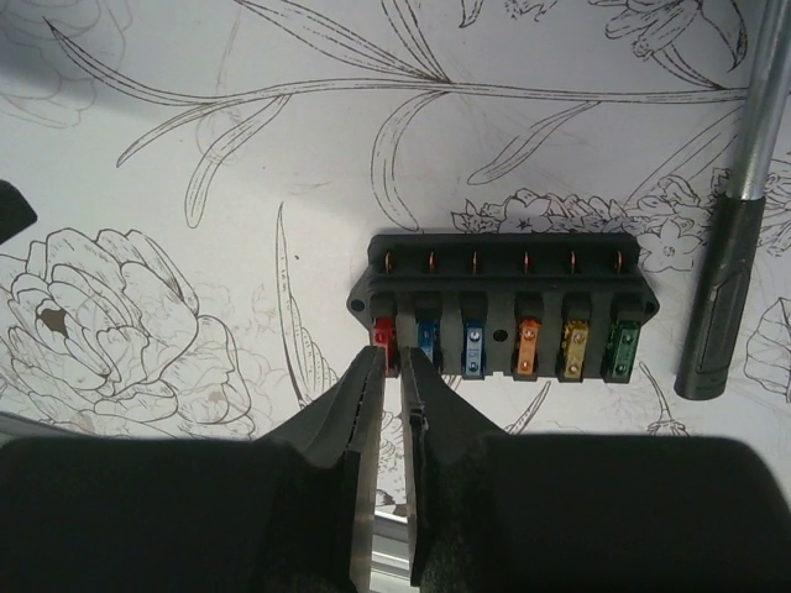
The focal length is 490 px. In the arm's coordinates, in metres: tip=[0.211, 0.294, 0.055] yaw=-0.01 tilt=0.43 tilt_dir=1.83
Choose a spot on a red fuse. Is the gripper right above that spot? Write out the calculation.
Red fuse: pixel (383, 332)
Where the gripper would land: (389, 329)
Error right in the image ≈ -0.001 m
Error up in the image ≈ -0.002 m
Image right, in the arm's axes = (cos(yaw), sin(yaw)) = (cos(-0.01), sin(-0.01)) = (1.000, -0.010)
Image up, in the arm's axes = (-sin(yaw), cos(yaw)) = (0.010, 1.000)
Move = error right · image right + error up · image up = -0.001 · (1.000, -0.010) + (-0.002) · (0.010, 1.000) = (-0.001, -0.002) m
Goal = tip + move = (0.211, 0.294) + (-0.001, -0.002) = (0.210, 0.292) m
Distance to move = √((-0.001)² + (-0.002)²) = 0.002 m
Lined up (within 0.02 m)? 0.002 < 0.02, so yes
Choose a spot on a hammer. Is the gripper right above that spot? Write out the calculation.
Hammer: pixel (728, 277)
Where the gripper would land: (389, 329)
Error right in the image ≈ 0.112 m
Error up in the image ≈ 0.017 m
Image right, in the arm's axes = (cos(yaw), sin(yaw)) = (cos(-0.01), sin(-0.01)) = (1.000, -0.010)
Image up, in the arm's axes = (-sin(yaw), cos(yaw)) = (0.010, 1.000)
Move = error right · image right + error up · image up = 0.112 · (1.000, -0.010) + 0.017 · (0.010, 1.000) = (0.112, 0.016) m
Goal = tip + move = (0.211, 0.294) + (0.112, 0.016) = (0.323, 0.310) m
Distance to move = √(0.112² + 0.016²) = 0.113 m
Lined up (within 0.02 m)? 0.113 ≥ 0.02, so no
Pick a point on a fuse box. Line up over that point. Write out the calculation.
Fuse box: pixel (499, 308)
Where the gripper would land: (389, 329)
Error right in the image ≈ 0.037 m
Error up in the image ≈ 0.007 m
Image right, in the arm's axes = (cos(yaw), sin(yaw)) = (cos(-0.01), sin(-0.01)) = (1.000, -0.010)
Image up, in the arm's axes = (-sin(yaw), cos(yaw)) = (0.010, 1.000)
Move = error right · image right + error up · image up = 0.037 · (1.000, -0.010) + 0.007 · (0.010, 1.000) = (0.037, 0.007) m
Goal = tip + move = (0.211, 0.294) + (0.037, 0.007) = (0.248, 0.301) m
Distance to move = √(0.037² + 0.007²) = 0.038 m
Lined up before moving (within 0.02 m)? 0.038 ≥ 0.02, so no
